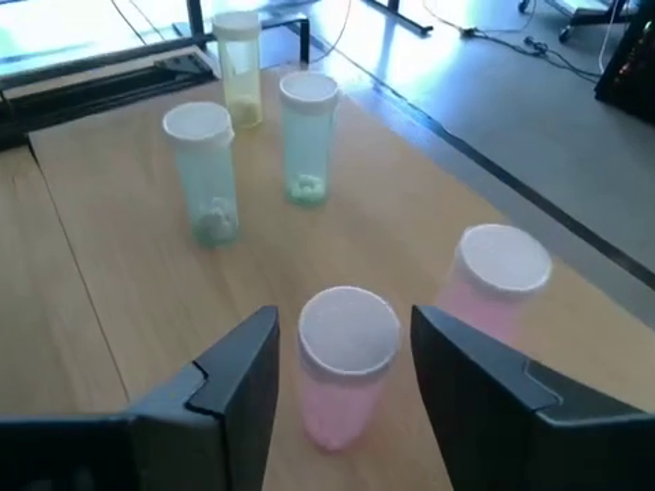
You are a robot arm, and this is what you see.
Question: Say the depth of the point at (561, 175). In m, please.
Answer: 1.89

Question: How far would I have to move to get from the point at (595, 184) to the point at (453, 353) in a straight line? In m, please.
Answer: 2.09

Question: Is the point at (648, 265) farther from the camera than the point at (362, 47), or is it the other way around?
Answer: point at (362, 47)

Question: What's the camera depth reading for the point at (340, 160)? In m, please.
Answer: 0.26

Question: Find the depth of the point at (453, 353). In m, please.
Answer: 0.08

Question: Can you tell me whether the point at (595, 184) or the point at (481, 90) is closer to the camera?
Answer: point at (595, 184)

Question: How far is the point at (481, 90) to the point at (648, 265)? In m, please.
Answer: 1.22

